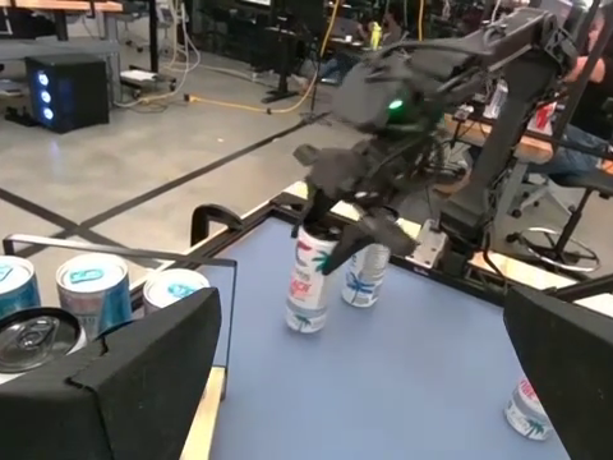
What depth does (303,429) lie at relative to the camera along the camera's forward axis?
46.1cm

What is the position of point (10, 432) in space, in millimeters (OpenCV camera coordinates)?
(-33, 22, 47)

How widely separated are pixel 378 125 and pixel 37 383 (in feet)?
1.249

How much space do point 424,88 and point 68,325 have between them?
375 millimetres

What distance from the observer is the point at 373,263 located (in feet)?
1.985

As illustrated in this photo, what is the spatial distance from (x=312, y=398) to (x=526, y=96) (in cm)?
50.4

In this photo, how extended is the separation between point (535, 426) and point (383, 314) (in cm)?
25.2

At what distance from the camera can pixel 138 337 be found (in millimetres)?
77

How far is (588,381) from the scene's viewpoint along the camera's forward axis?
0.075 metres

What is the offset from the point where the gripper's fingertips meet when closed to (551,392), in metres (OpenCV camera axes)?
(0.038, 0.015, -0.023)

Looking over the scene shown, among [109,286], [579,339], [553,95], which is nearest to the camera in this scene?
[579,339]

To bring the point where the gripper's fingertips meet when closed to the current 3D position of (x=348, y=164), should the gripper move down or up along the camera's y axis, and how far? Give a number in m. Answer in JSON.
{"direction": "up", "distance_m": 0.090}

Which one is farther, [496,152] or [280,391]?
[496,152]

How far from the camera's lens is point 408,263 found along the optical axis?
756mm

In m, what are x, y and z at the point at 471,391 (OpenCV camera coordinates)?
(0.219, 0.214, 0.533)

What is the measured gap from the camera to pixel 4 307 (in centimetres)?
30.8

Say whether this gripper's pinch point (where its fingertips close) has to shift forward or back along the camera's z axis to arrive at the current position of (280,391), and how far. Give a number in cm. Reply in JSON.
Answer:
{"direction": "forward", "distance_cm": 39.5}

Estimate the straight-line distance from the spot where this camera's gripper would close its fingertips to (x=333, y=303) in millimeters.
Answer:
556

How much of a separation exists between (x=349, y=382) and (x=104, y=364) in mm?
500

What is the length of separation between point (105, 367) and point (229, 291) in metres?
0.583

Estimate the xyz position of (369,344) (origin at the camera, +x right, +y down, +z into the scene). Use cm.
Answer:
(9.1, 16.5, 59.0)

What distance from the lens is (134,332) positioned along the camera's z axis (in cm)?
7.9

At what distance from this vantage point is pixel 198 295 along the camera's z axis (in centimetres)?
10.0

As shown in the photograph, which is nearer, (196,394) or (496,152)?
(196,394)

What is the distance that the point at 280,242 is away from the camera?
80.1 cm

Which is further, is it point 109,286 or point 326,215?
point 326,215

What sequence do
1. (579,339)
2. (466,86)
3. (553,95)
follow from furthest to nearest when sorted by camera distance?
(553,95) → (466,86) → (579,339)
